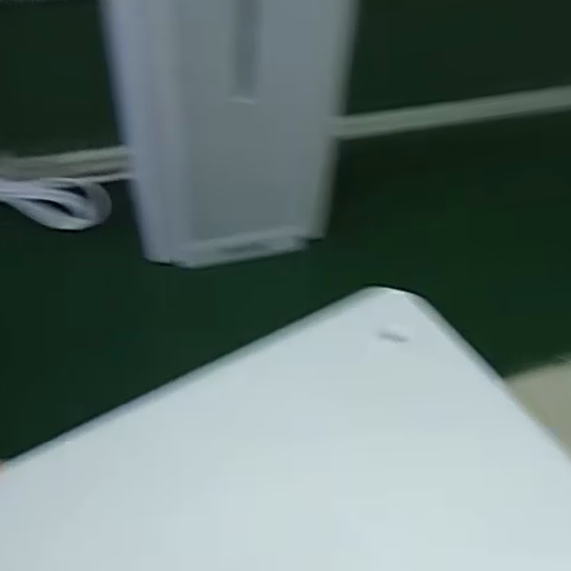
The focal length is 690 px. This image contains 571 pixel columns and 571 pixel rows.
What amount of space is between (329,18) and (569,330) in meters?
0.459

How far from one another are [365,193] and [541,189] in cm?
20.0

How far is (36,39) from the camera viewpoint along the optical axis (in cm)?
109.2

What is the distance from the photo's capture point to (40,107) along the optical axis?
1.114 metres

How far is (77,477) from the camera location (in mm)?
190

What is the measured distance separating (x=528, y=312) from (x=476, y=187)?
0.530 ft

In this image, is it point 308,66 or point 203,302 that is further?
point 203,302

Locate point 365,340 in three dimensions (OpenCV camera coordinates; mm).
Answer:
(27, 19, 234)

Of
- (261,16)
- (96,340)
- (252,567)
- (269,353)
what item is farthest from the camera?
(96,340)

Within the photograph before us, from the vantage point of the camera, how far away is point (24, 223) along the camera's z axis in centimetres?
71.5

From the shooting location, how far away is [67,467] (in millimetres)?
191

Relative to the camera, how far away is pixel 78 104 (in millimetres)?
1136

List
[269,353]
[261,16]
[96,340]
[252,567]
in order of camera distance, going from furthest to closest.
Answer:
[96,340]
[261,16]
[269,353]
[252,567]

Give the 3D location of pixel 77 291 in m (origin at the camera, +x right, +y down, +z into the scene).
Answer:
(-0.223, 0.007, 0.752)

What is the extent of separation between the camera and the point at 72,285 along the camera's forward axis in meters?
0.748

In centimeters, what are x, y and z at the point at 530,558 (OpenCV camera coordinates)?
(6.9, 7.7, 19.0)

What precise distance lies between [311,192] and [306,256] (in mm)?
138

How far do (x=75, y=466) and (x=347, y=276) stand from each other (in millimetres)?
676

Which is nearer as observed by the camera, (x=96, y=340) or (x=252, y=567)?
(x=252, y=567)

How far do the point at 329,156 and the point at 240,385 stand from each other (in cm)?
51.0

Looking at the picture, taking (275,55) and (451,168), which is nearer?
(275,55)

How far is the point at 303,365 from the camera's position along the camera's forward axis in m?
0.224

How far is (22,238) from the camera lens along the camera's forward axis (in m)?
0.711
